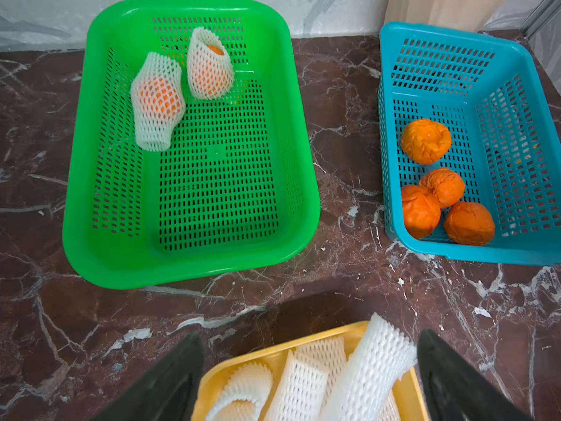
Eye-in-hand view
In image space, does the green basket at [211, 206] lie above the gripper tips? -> Yes.
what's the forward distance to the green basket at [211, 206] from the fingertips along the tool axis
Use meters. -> Around 0.255 meters forward.
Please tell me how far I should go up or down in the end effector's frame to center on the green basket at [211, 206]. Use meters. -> Go 0.068 meters down.
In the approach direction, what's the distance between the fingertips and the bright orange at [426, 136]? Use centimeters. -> 33.1 centimeters more.
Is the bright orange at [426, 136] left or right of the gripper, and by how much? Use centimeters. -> Approximately 19.2 centimeters to the right.
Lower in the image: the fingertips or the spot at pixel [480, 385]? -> The spot at pixel [480, 385] is lower in the image.
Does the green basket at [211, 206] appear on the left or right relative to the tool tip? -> Left, that's it.
